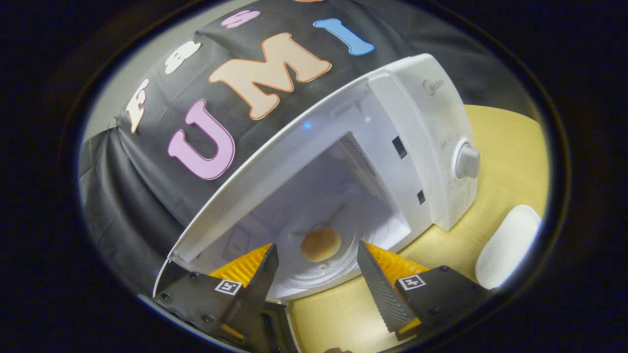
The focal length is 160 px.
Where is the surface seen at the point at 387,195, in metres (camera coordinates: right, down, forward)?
(0.091, 0.021, 0.177)

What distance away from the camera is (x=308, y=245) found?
28.3 centimetres

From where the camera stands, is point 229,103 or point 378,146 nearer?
point 378,146

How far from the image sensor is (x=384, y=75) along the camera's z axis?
8.4 cm

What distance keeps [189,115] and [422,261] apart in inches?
30.77

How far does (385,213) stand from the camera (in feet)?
0.797

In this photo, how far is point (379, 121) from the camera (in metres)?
0.114

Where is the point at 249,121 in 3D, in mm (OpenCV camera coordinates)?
(-217, -225, 460)

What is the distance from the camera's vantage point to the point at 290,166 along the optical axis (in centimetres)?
11.6

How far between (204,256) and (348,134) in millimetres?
278

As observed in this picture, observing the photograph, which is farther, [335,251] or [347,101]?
[335,251]

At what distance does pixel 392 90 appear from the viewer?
8.9cm

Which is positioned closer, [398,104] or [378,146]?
[398,104]

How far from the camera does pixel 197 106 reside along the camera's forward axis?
1.261 ft

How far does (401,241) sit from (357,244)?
0.073 meters

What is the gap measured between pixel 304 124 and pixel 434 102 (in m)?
0.113

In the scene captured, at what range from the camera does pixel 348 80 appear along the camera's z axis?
0.456 m
